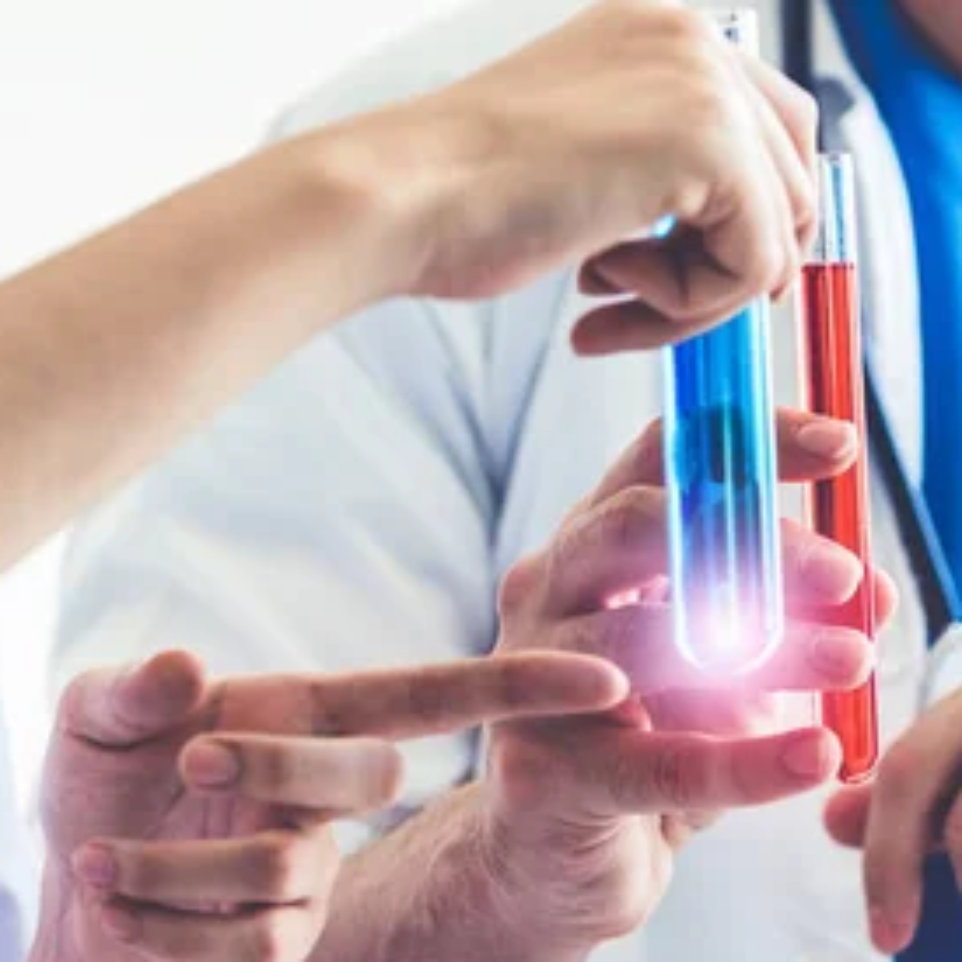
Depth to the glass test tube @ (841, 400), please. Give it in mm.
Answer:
726 mm
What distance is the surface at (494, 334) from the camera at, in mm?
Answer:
898 mm
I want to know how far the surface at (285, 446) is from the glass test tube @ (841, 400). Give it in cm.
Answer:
20.1 cm
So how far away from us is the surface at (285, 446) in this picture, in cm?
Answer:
87.3 cm
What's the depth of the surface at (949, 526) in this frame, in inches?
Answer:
36.0 in
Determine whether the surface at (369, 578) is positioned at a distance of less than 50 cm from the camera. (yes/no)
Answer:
No
